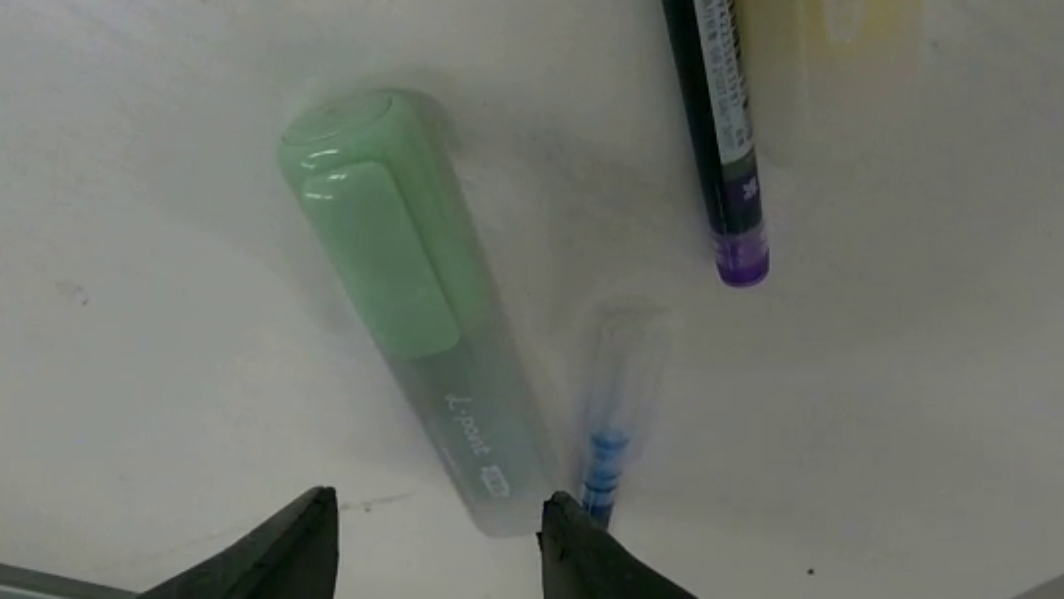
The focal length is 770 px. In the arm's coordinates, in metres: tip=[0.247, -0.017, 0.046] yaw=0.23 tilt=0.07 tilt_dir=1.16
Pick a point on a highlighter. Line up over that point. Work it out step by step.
Highlighter: pixel (364, 162)
Going straight down, the gripper lands at: (436, 424)
Offset right in the picture ≈ -0.009 m
Offset up in the picture ≈ 0.060 m
Picture right, in the arm's axes = (cos(yaw), sin(yaw)) = (cos(0.23), sin(0.23)) = (0.974, 0.228)
Picture up, in the arm's axes = (-sin(yaw), cos(yaw)) = (-0.228, 0.974)
Move = offset right * picture right + offset up * picture up = -0.009 * (0.974, 0.228) + 0.060 * (-0.228, 0.974) = (-0.022, 0.056) m
Target = tip + move = (0.247, -0.017) + (-0.022, 0.056) = (0.225, 0.039) m
Length of the move = sqrt((-0.022)^2 + 0.056^2) = 0.060 m
Lined up before the move (within 0.02 m)? 0.060 >= 0.02, so no
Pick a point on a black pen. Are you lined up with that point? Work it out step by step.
Black pen: pixel (709, 8)
Going straight down, the gripper lands at: (436, 424)
Offset right in the picture ≈ 0.041 m
Offset up in the picture ≈ 0.083 m
Picture right, in the arm's axes = (cos(yaw), sin(yaw)) = (cos(0.23), sin(0.23)) = (0.974, 0.228)
Picture up, in the arm's axes = (-sin(yaw), cos(yaw)) = (-0.228, 0.974)
Move = offset right * picture right + offset up * picture up = 0.041 * (0.974, 0.228) + 0.083 * (-0.228, 0.974) = (0.021, 0.090) m
Target = tip + move = (0.247, -0.017) + (0.021, 0.090) = (0.268, 0.073) m
Length of the move = sqrt(0.021^2 + 0.090^2) = 0.092 m
Lined up (within 0.02 m)? 0.092 >= 0.02, so no
